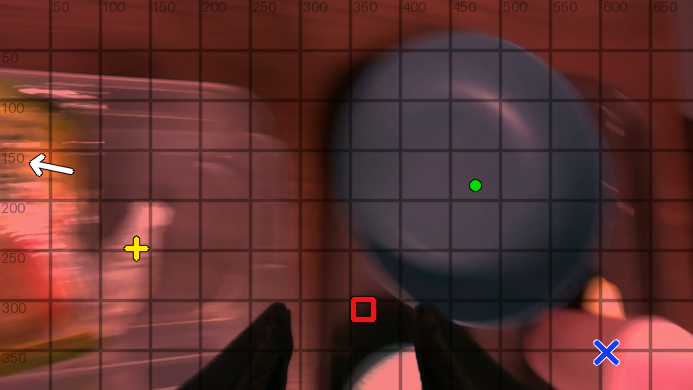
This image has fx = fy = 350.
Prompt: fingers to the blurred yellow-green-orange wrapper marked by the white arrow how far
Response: 15.8 cm

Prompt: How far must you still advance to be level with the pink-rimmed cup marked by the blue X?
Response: 7.6 cm

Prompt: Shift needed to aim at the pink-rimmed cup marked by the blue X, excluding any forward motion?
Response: right 15.6 cm, then down 10.4 cm

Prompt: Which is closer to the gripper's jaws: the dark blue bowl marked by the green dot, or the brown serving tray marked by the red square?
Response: the brown serving tray

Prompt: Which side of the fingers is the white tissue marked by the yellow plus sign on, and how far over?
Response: left 12.3 cm

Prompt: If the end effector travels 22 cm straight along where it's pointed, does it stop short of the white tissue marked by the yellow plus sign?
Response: nope

